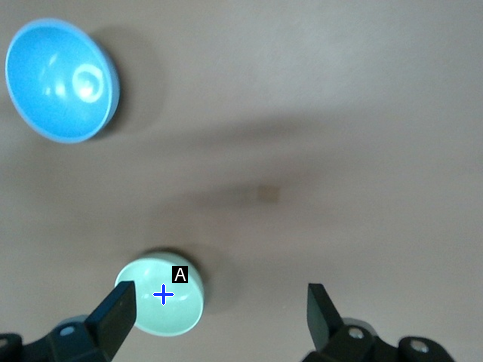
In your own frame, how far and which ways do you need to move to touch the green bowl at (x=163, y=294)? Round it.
left by 11 cm; down by 15 cm; forward by 28 cm

